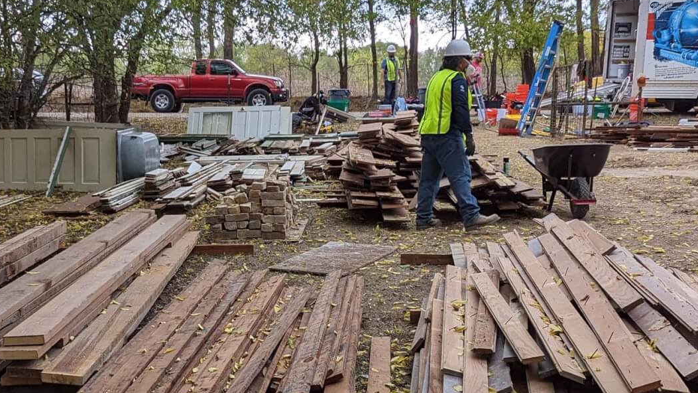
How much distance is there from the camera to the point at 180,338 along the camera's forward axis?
16.5 feet

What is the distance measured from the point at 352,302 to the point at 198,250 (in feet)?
9.39

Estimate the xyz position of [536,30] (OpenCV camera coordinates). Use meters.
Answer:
(5.93, -5.30, 26.75)

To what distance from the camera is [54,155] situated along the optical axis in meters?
12.1

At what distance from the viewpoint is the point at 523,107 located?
2154cm

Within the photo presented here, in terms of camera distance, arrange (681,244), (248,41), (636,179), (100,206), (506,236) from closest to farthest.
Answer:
(506,236)
(681,244)
(100,206)
(636,179)
(248,41)

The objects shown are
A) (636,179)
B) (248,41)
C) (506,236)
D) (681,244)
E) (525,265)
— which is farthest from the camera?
(248,41)

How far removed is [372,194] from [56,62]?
6.13 meters

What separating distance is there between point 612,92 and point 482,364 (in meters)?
22.8

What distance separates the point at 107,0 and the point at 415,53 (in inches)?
936

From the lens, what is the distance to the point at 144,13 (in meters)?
13.1

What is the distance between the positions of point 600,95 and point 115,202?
19078mm

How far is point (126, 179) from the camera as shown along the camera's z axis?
1207 centimetres

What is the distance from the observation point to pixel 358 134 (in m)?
11.2

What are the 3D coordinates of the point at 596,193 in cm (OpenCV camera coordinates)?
(358, -1, 1207)

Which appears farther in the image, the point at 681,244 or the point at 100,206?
the point at 100,206

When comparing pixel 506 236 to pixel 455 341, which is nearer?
pixel 455 341

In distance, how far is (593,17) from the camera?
3435 centimetres

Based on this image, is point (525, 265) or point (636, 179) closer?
point (525, 265)

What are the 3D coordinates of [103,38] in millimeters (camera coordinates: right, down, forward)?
(-4032, -2587, 12479)

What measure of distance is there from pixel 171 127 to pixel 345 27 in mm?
12949

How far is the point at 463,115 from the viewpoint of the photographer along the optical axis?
8.98 metres

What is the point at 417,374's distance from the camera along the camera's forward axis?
15.2 feet
